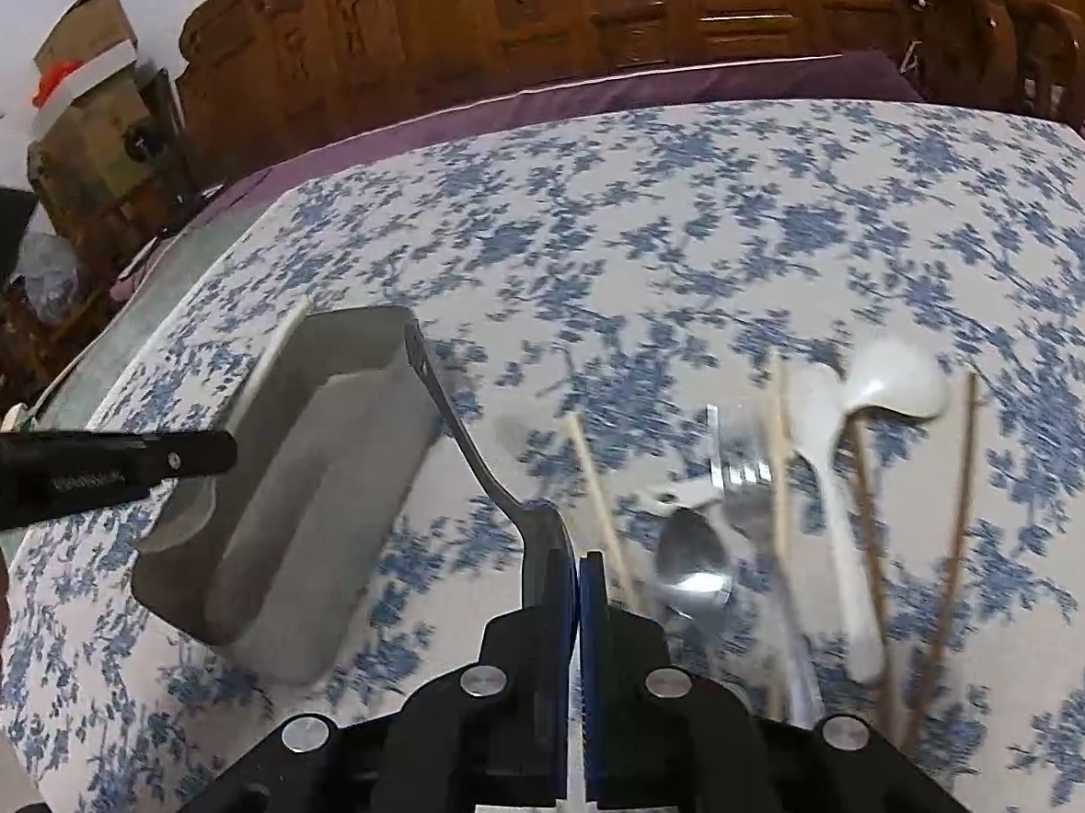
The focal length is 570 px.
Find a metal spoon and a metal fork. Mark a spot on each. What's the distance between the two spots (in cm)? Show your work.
Metal spoon: at (691, 563), depth ≈ 22.0 cm
Metal fork: at (737, 446), depth ≈ 25.4 cm
Gap in the image plane ≈ 5.4 cm
Depth gap = 25.4 − 22.0 = 3.4 cm
Distance = √(gap in the image plane² + depth gap²) = √(5.4² + 3.4²) = 6.4 cm
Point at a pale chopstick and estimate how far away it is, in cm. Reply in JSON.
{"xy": [967, 459], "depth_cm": 21.3}
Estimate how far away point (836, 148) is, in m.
0.414
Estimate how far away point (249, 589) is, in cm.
27.0
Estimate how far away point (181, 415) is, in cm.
41.4
